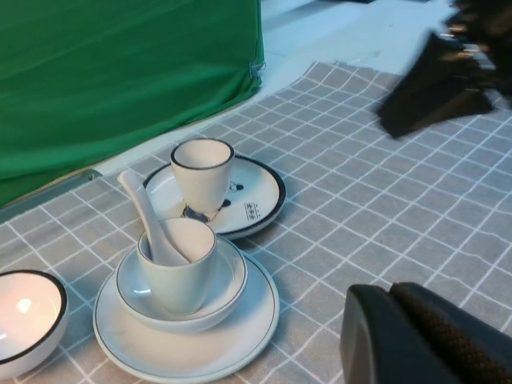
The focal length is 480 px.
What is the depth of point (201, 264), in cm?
42.1
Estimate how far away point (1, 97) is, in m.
0.619
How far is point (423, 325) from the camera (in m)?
0.096
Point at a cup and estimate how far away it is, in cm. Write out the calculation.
Location: (180, 283)
Endpoints: (141, 268), (215, 264)
Size in the image = sqrt((215 - 141)^2 + (268 - 264)^2) = 74 px
True size: about 6.6 cm
Distance = focal length * true size / size in the image = 480 * 6.6 / 74 = 42.8 cm
